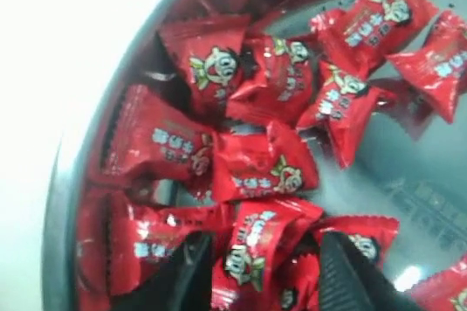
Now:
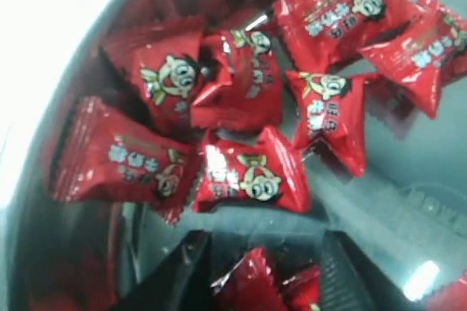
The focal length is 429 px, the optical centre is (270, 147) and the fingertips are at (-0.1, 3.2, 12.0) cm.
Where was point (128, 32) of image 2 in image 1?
[183, 23]
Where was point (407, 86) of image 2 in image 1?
[428, 92]
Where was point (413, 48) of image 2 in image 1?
[436, 59]
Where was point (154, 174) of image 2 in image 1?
[189, 155]
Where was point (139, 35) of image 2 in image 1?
[191, 27]
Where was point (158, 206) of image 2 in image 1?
[191, 184]
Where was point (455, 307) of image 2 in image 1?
[446, 292]
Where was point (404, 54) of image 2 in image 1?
[428, 64]
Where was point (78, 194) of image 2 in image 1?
[126, 170]
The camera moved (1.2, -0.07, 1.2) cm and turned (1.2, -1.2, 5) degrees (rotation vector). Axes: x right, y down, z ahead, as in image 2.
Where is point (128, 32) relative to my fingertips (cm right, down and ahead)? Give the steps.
Match in image 1: (183, 23)
Lens distortion: small
With the camera's turn undone = (183, 23) rotated by (-1.2, 1.2, -5) degrees = (183, 41)
Shift in x = 183 − 128 = 55 px
Pixels from centre = 183 − 270 = -87 px
Depth = (focal length × move right − pixels from centre × move ahead) ÷ shift = (429 × 1.2 − (-87) × 1.2) ÷ 55 = (514.8 − (-104.4)) ÷ 55 = 619.2 ÷ 55 = 11.3 cm
Right of the camera = (x − centre x) × depth ÷ focal length = (128 − 270) × 11.3 ÷ 429 = -3.7 cm
Down from the camera = (y − centre y) × depth ÷ focal length = (32 − 147) × 11.3 ÷ 429 = -3.0 cm
From the fingertips = (right, down, depth) − fingertips = (-3.7, -3.0, 11.3) − (-0.1, 3.2, 12.0) = (-3.6, -6.2, -0.7) cm
If I closed now, would that point be between the fingertips? no
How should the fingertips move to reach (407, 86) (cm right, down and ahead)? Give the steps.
Match in image 1: (428, 92)
Lens distortion: small
With the camera's turn undone = (428, 92) rotated by (-1.2, 1.2, -5) degrees = (433, 87)
Shift in x = 433 − 407 = 26 px
Pixels from centre = 433 − 270 = 163 px
Depth = (focal length × move right − pixels from centre × move ahead) ÷ shift = (429 × 1.2 − 163 × 1.2) ÷ 26 = (514.8 − 195.6) ÷ 26 = 319.2 ÷ 26 = 12.3 cm
Right of the camera = (x − centre x) × depth ÷ focal length = (407 − 270) × 12.3 ÷ 429 = 3.9 cm
Down from the camera = (y − centre y) × depth ÷ focal length = (86 − 147) × 12.3 ÷ 429 = -1.7 cm
From the fingertips = (right, down, depth) − fingertips = (3.9, -1.7, 12.3) − (-0.1, 3.2, 12.0) = (4.0, -4.9, 0.3) cm
If I closed now, would that point be between the fingertips? no
